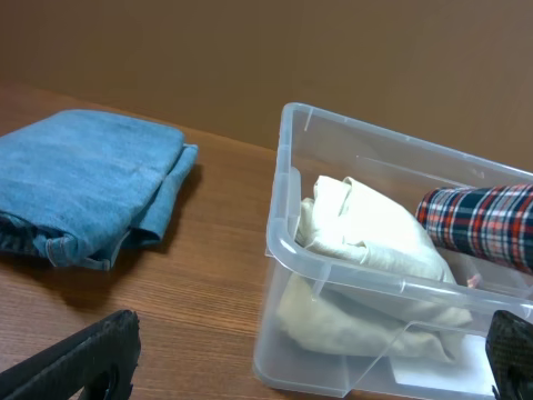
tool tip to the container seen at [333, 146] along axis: 13.1 inches.
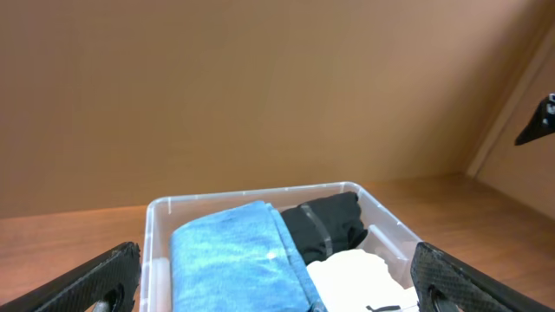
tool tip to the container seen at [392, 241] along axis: 11.1 inches.
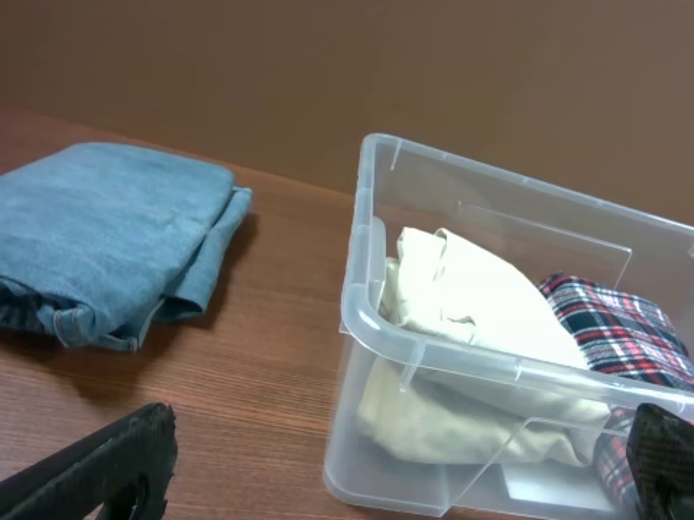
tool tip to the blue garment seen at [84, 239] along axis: 8.3 inches.
